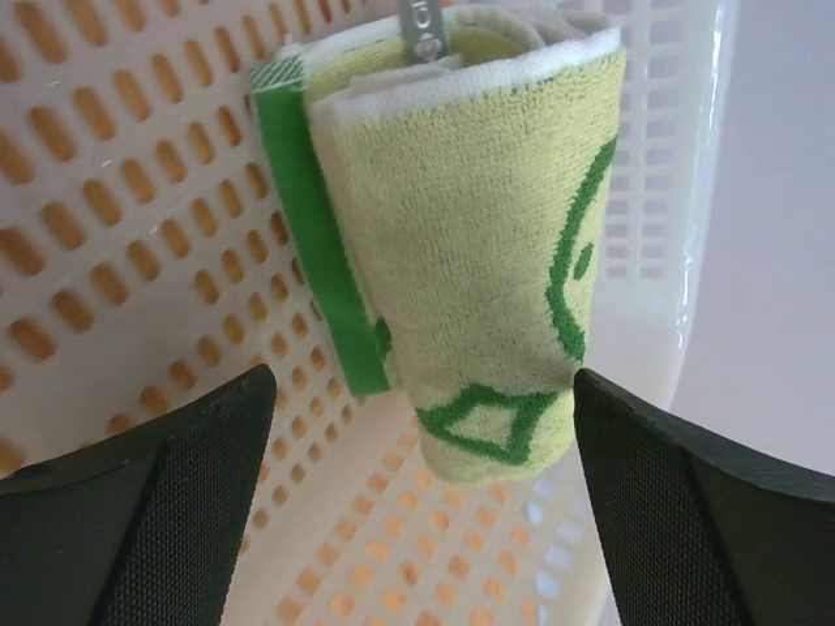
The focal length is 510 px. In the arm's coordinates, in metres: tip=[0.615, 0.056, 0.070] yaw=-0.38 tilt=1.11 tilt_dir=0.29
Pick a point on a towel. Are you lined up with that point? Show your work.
Towel: pixel (457, 172)
Going straight down, the gripper lands at: (422, 386)
Error right in the picture ~ -0.016 m, ignoring height (the point only appears right of the landing spot because of the viewpoint)
Error up in the picture ~ 0.061 m
Picture right, in the arm's axes = (cos(yaw), sin(yaw)) = (cos(-0.38), sin(-0.38)) = (0.929, -0.371)
Picture up, in the arm's axes = (-sin(yaw), cos(yaw)) = (0.371, 0.929)
Move = error right * picture right + error up * picture up = -0.016 * (0.929, -0.371) + 0.061 * (0.371, 0.929) = (0.008, 0.063) m
Goal = tip + move = (0.615, 0.056) + (0.008, 0.063) = (0.623, 0.119) m
Length of the move = sqrt(0.008**2 + 0.063**2) = 0.064 m
Lined up (within 0.02 m)? 0.064 >= 0.02, so no
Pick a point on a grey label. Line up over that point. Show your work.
Grey label: pixel (433, 31)
Going straight down, the gripper lands at: (422, 386)
Error right in the picture ~ 0.008 m
Error up in the picture ~ 0.096 m
Picture right, in the arm's axes = (cos(yaw), sin(yaw)) = (cos(-0.38), sin(-0.38)) = (0.929, -0.371)
Picture up, in the arm's axes = (-sin(yaw), cos(yaw)) = (0.371, 0.929)
Move = error right * picture right + error up * picture up = 0.008 * (0.929, -0.371) + 0.096 * (0.371, 0.929) = (0.043, 0.086) m
Goal = tip + move = (0.615, 0.056) + (0.043, 0.086) = (0.658, 0.142) m
Length of the move = sqrt(0.043**2 + 0.086**2) = 0.096 m
Lined up before moving (within 0.02 m)? 0.096 >= 0.02, so no
